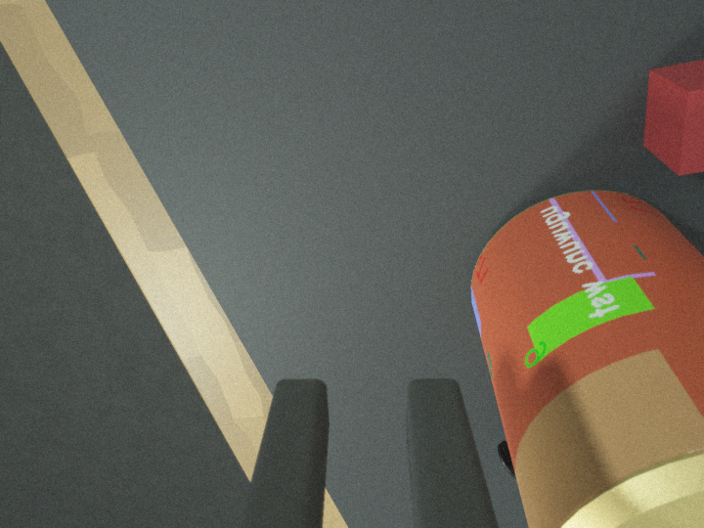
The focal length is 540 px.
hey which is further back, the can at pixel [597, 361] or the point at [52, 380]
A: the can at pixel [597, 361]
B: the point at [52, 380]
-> B: the point at [52, 380]
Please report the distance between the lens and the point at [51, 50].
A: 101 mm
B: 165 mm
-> B: 165 mm
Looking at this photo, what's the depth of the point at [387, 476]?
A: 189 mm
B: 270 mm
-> B: 270 mm
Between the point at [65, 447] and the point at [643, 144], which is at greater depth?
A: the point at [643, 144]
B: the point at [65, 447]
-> B: the point at [65, 447]
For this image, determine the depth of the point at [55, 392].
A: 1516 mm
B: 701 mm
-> A: 1516 mm
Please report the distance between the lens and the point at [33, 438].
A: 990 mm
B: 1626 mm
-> B: 1626 mm
